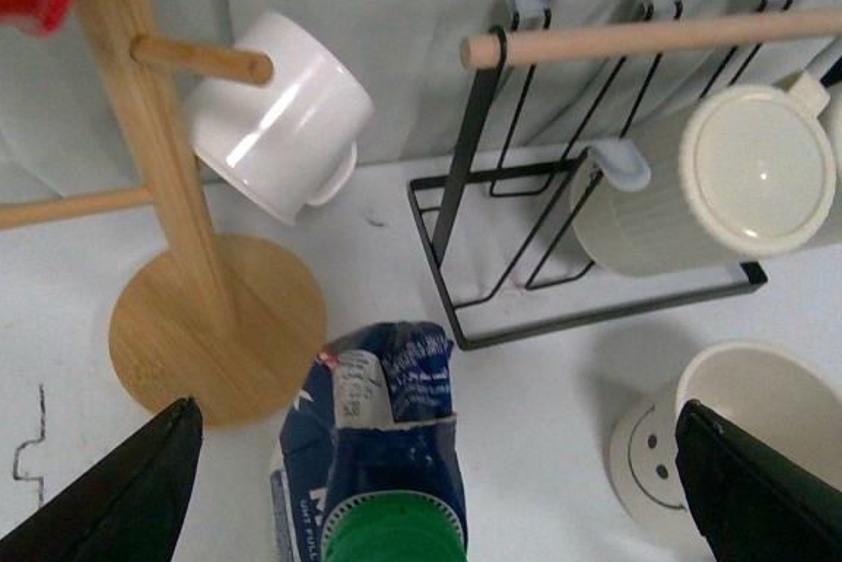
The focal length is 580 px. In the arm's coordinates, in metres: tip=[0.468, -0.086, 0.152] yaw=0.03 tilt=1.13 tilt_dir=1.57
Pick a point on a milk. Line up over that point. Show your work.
Milk: pixel (377, 485)
Going straight down, the gripper lands at: (407, 449)
Offset right in the image ≈ -0.006 m
Offset up in the image ≈ -0.008 m
Image right, in the arm's axes = (cos(yaw), sin(yaw)) = (cos(0.03), sin(0.03)) = (1.000, 0.030)
Image up, in the arm's axes = (-sin(yaw), cos(yaw)) = (-0.030, 1.000)
Move = offset right × image right + offset up × image up = -0.006 × (1.000, 0.030) + (-0.008) × (-0.030, 1.000) = (-0.006, -0.008) m
Target = tip + move = (0.468, -0.086) + (-0.006, -0.008) = (0.462, -0.094) m
Distance to move = √((-0.006)² + (-0.008)²) = 0.010 m
Lined up before moving (within 0.02 m)? 0.010 < 0.02, so yes
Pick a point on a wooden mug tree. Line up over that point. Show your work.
Wooden mug tree: pixel (206, 317)
Going straight down, the gripper lands at: (407, 449)
Offset right in the image ≈ -0.086 m
Offset up in the image ≈ 0.125 m
Image right, in the arm's axes = (cos(yaw), sin(yaw)) = (cos(0.03), sin(0.03)) = (1.000, 0.030)
Image up, in the arm's axes = (-sin(yaw), cos(yaw)) = (-0.030, 1.000)
Move = offset right × image right + offset up × image up = -0.086 × (1.000, 0.030) + 0.125 × (-0.030, 1.000) = (-0.090, 0.122) m
Target = tip + move = (0.468, -0.086) + (-0.090, 0.122) = (0.378, 0.036) m
Distance to move = √((-0.090)² + 0.122²) = 0.152 m
Lined up before moving (within 0.02 m)? 0.152 ≥ 0.02, so no
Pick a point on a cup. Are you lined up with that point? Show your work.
Cup: pixel (769, 397)
Going straight down, the gripper lands at: (407, 449)
Offset right in the image ≈ 0.211 m
Offset up in the image ≈ 0.083 m
Image right, in the arm's axes = (cos(yaw), sin(yaw)) = (cos(0.03), sin(0.03)) = (1.000, 0.030)
Image up, in the arm's axes = (-sin(yaw), cos(yaw)) = (-0.030, 1.000)
Move = offset right × image right + offset up × image up = 0.211 × (1.000, 0.030) + 0.083 × (-0.030, 1.000) = (0.209, 0.089) m
Target = tip + move = (0.468, -0.086) + (0.209, 0.089) = (0.677, 0.003) m
Distance to move = √(0.209² + 0.089²) = 0.227 m
Lined up (within 0.02 m)? 0.227 ≥ 0.02, so no
